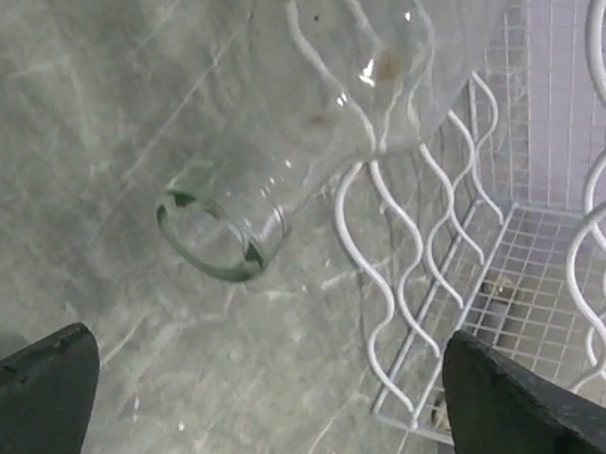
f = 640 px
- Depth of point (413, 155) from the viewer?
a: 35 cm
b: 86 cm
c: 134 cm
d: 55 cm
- a
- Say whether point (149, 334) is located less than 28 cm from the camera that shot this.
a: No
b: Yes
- b
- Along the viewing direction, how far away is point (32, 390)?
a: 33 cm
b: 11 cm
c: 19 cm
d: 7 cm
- b
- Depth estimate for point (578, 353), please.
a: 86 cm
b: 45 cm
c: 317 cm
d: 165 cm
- b
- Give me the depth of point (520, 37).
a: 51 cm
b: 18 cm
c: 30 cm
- a
